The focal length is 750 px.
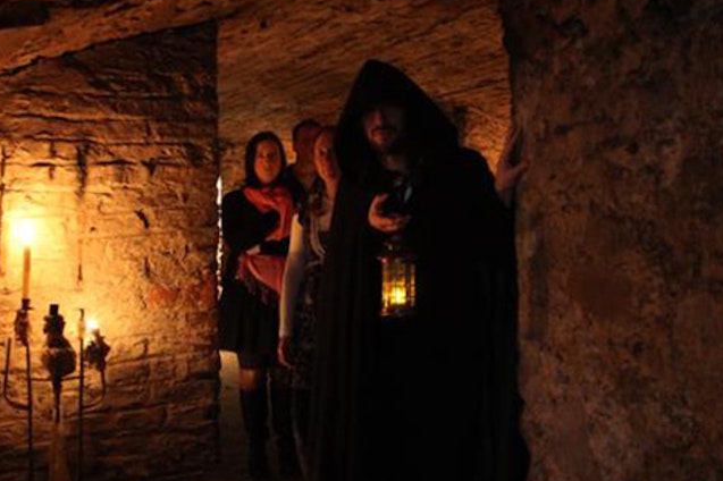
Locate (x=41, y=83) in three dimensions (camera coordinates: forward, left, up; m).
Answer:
(3.80, 1.62, 0.81)

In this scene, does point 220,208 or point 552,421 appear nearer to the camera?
point 552,421

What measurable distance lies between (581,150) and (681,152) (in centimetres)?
42

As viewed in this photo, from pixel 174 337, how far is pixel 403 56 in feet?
7.78

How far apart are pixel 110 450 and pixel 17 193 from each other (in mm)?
1430

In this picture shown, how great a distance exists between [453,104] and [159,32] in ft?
10.4

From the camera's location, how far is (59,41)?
3599 mm

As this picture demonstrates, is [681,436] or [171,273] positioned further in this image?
[171,273]

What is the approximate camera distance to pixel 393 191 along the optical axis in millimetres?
3164

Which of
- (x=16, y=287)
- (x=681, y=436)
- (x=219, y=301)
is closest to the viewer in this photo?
(x=681, y=436)

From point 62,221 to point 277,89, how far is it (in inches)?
105

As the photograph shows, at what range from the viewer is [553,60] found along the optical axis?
229 centimetres

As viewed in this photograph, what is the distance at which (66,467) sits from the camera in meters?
3.80

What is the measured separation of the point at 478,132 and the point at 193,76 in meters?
3.37

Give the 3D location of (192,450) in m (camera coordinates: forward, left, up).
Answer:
(4.26, 0.94, -1.16)

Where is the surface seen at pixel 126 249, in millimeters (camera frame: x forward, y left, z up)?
(4011, 1241, -35)

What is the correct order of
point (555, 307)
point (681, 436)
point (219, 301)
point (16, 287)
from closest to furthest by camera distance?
1. point (681, 436)
2. point (555, 307)
3. point (16, 287)
4. point (219, 301)

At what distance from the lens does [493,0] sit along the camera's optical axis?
3.91 meters

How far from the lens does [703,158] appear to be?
65.5 inches

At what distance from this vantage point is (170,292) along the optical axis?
4.14 metres

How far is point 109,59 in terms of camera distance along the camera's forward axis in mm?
3938

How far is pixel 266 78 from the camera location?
5.72 m

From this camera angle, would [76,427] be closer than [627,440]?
No
